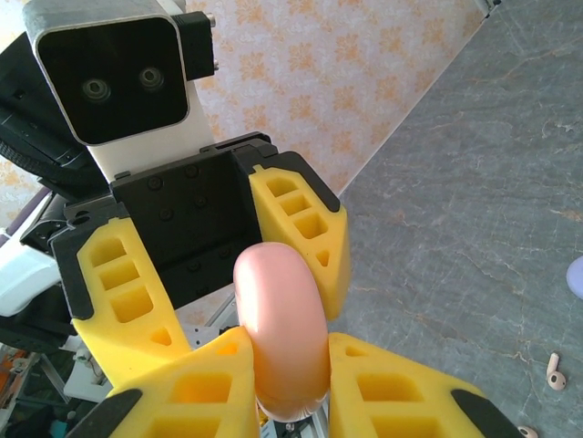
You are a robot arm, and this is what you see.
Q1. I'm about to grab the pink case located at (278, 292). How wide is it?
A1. 1.8 centimeters

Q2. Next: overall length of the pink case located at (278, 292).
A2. 4.4 centimeters

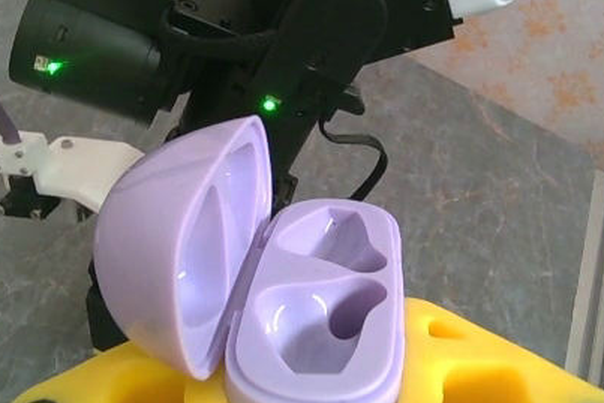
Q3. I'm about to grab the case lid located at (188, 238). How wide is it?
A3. 2.3 centimeters

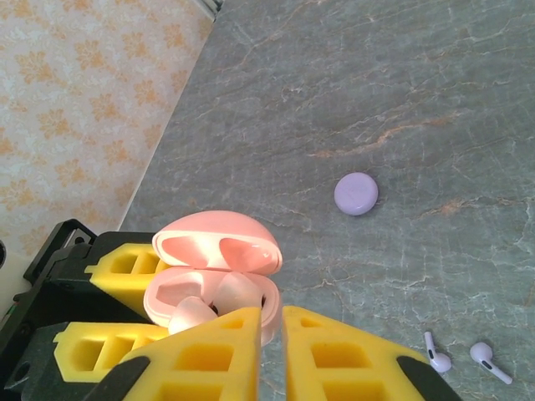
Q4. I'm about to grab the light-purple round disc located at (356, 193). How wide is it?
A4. 4.8 centimeters

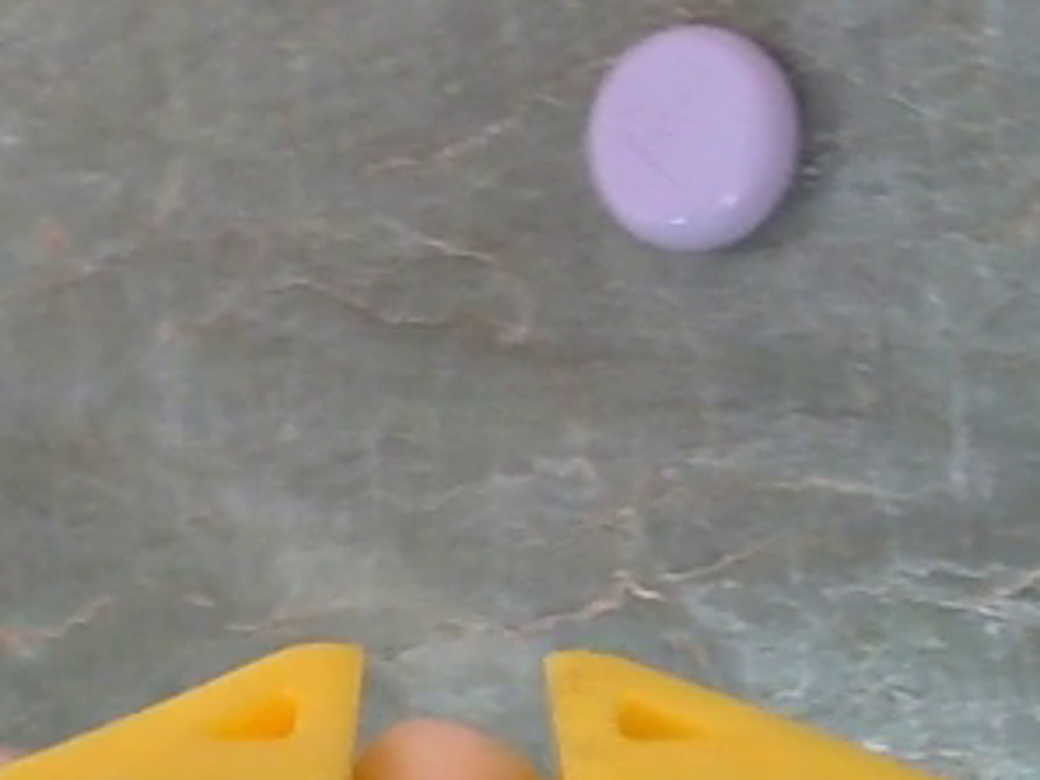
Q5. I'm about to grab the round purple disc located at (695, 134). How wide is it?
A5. 4.9 centimeters

